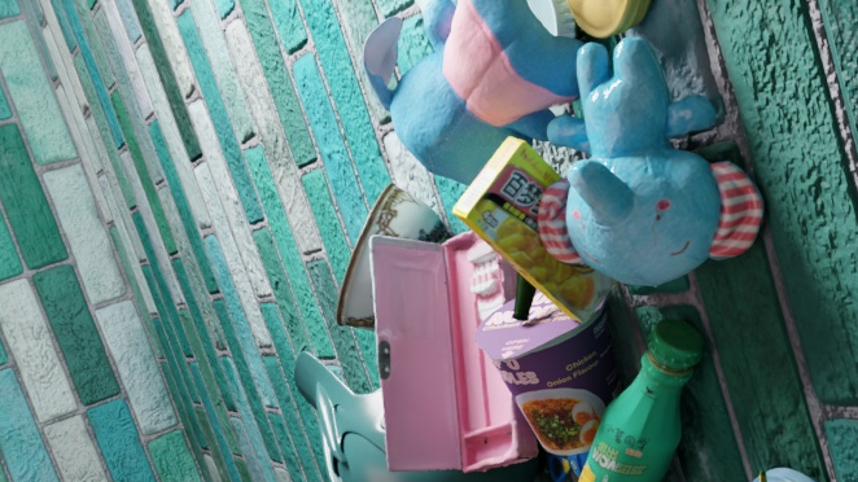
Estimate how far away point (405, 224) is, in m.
1.202
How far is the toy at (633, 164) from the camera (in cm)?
85.1
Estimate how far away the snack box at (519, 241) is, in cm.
94.2
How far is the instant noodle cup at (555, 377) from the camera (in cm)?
105.0
